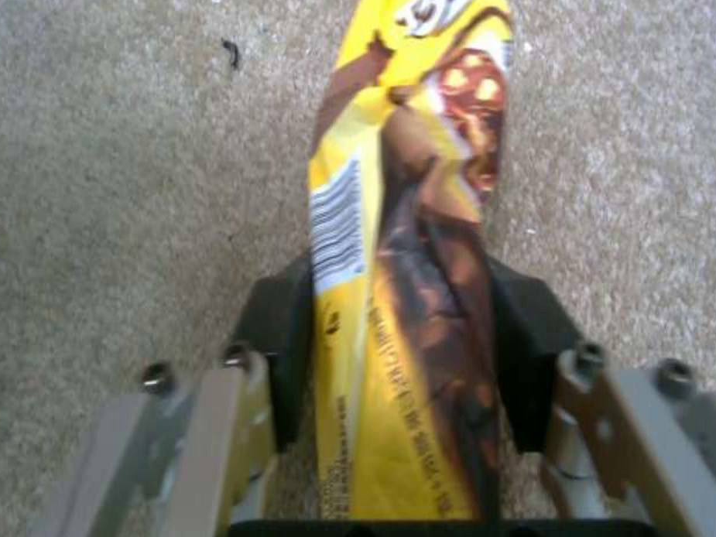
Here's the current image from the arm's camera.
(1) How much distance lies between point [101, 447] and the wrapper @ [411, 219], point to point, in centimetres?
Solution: 8.1
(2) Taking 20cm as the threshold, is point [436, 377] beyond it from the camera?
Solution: No.
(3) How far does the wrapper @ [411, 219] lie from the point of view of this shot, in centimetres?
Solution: 10.7
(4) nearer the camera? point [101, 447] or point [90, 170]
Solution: point [101, 447]
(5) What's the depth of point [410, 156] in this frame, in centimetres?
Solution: 10.4
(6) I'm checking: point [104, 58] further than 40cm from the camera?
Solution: No.
